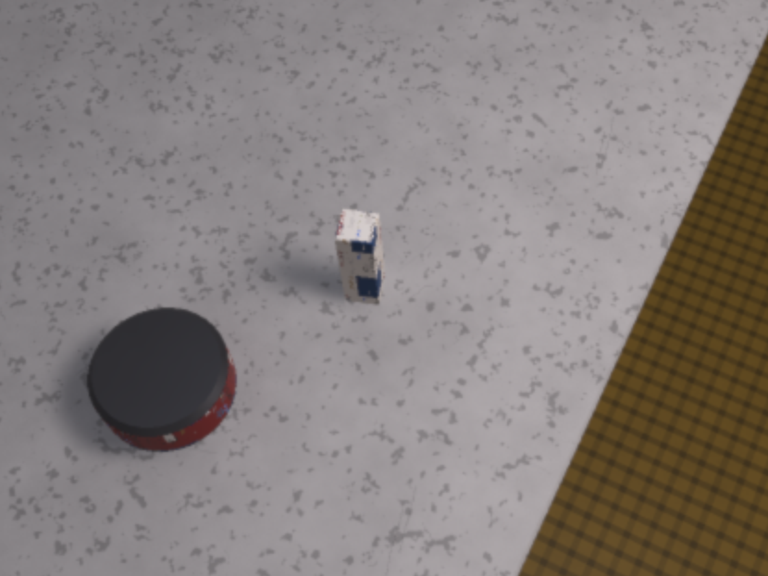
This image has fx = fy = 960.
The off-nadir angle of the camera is 29 degrees.
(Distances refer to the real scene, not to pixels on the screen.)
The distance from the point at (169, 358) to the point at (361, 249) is 134 mm.
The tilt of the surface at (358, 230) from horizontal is 1 degree.
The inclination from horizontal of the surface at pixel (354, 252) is 90 degrees.
